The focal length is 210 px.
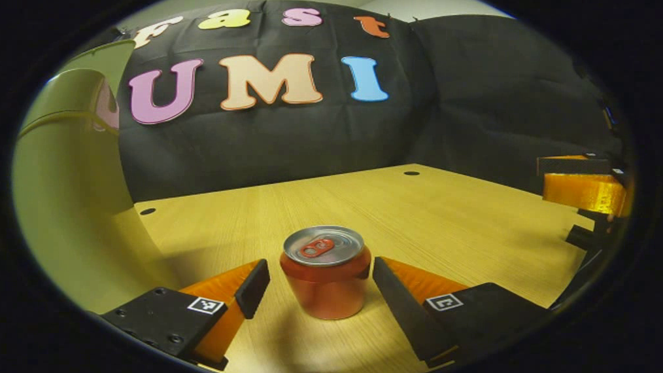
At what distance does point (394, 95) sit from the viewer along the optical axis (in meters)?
0.772

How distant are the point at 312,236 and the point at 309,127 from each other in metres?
0.619

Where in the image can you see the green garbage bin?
[72, 207]

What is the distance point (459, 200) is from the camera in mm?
435

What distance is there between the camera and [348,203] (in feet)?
1.566

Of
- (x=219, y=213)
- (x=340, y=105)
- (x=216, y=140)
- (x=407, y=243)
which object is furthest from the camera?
(x=340, y=105)

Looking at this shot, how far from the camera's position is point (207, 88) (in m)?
0.530

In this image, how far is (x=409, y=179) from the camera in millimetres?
649

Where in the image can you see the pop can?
[327, 270]

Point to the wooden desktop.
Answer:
(463,220)

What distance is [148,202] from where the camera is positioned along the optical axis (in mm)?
520

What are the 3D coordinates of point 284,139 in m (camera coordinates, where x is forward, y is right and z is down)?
(0.682, -0.163, -0.186)

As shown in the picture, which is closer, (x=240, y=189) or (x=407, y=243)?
(x=407, y=243)

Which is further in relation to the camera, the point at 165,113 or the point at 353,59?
the point at 353,59

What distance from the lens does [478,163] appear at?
26.62 inches

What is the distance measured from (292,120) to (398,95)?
1.552 ft

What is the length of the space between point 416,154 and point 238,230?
782 millimetres

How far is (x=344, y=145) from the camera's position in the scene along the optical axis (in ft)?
2.510

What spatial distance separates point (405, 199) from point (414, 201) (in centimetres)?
2.8

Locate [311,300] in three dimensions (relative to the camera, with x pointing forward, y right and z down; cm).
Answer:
(13.6, -1.4, 10.0)
